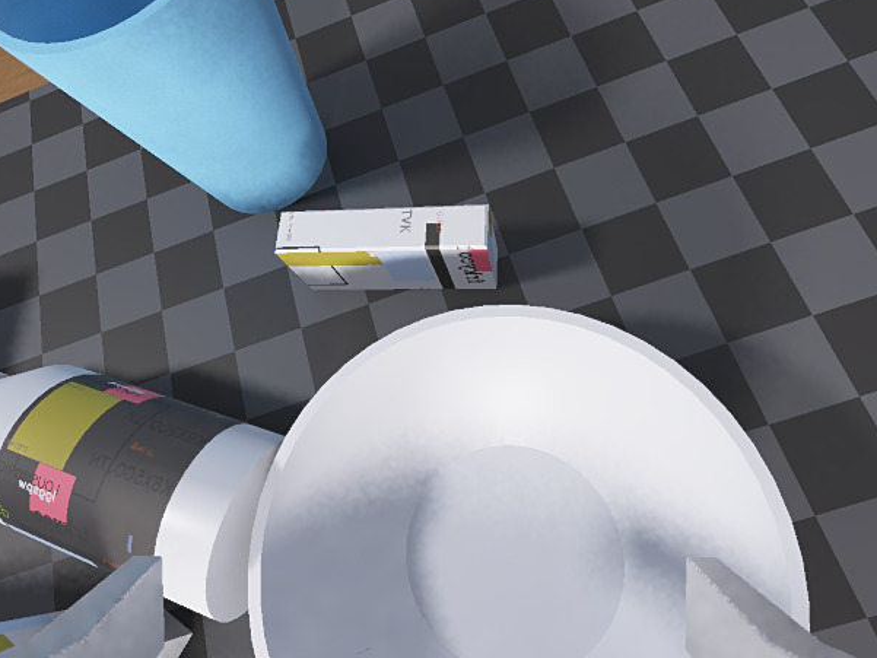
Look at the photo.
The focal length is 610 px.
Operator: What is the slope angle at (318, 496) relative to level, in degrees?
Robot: 54 deg
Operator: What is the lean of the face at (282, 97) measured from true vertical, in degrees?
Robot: 6 deg
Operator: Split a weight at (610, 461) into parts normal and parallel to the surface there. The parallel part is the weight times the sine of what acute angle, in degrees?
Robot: 36 deg
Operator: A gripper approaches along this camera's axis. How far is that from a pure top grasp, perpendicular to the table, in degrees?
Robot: 20 deg
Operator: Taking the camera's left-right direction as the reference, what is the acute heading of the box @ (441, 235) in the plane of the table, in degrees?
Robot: 3 deg
